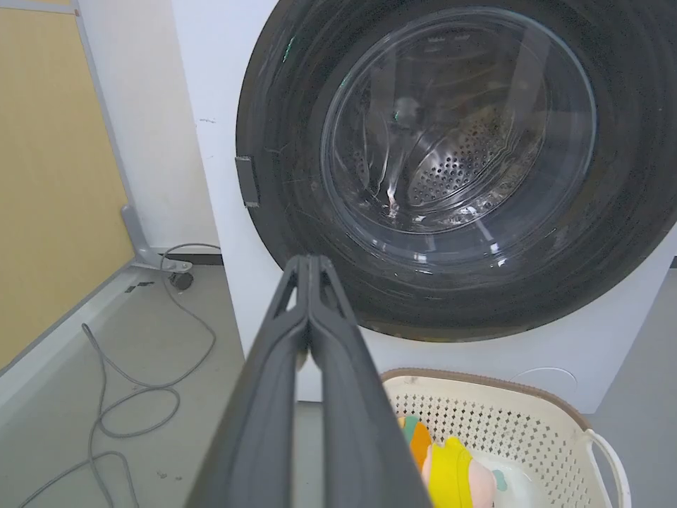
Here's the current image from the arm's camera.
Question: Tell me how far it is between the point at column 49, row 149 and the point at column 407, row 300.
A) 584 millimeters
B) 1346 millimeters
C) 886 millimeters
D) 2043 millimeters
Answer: C)

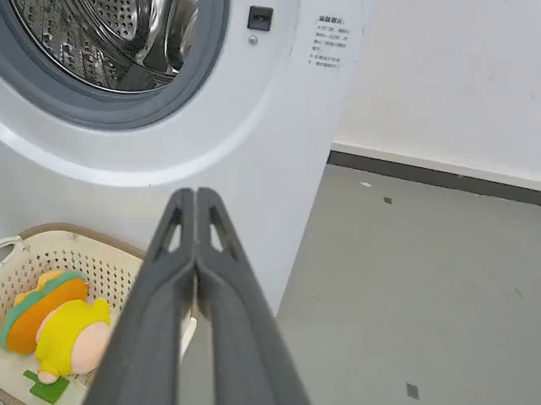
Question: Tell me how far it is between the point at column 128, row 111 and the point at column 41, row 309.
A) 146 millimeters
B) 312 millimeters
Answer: B)

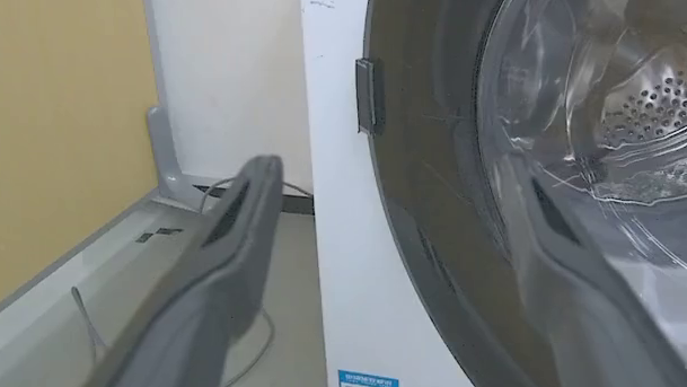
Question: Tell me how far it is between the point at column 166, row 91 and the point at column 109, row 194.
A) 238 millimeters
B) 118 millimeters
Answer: A)

